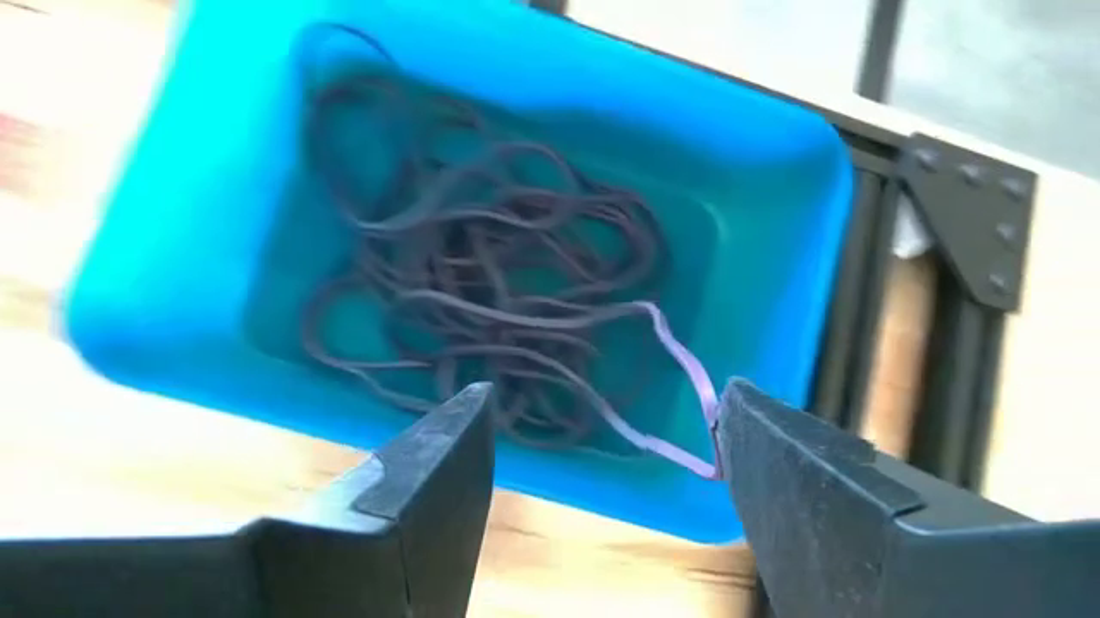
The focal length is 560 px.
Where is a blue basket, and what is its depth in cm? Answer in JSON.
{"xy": [774, 172], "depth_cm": 18.8}
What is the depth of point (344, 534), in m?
0.045
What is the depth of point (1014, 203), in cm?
22.4
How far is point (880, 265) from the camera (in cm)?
21.9
